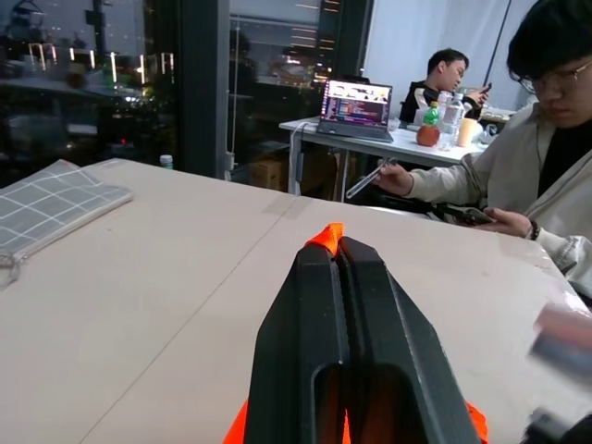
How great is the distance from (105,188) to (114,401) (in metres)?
0.386

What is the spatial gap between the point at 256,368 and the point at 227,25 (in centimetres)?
149.7

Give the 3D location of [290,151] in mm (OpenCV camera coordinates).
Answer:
(-19, -318, 1628)

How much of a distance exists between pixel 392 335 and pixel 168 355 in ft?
0.880

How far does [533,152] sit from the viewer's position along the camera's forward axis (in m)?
0.845

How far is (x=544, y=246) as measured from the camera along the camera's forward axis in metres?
0.714

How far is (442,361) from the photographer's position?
0.062 metres

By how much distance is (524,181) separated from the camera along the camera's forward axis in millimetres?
871

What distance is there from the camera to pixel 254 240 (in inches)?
19.04

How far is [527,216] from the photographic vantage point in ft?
2.628

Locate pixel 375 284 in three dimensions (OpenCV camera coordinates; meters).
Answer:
(0.016, 0.012, 0.072)

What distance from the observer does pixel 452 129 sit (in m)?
1.606

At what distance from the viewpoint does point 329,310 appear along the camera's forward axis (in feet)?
0.220

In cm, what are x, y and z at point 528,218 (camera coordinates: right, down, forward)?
(51.4, -0.8, 79.4)

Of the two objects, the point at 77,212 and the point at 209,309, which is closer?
the point at 209,309

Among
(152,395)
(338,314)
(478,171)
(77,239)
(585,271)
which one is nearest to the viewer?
(338,314)

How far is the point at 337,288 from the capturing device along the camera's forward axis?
0.244 ft

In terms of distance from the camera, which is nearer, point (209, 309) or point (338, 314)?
point (338, 314)

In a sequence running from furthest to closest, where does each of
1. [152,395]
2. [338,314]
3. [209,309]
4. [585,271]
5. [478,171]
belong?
[478,171]
[585,271]
[209,309]
[152,395]
[338,314]

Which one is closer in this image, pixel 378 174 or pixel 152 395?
pixel 152 395

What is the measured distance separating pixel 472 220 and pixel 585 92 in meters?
0.326

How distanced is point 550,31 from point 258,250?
70.8 cm

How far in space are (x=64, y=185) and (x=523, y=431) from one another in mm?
585
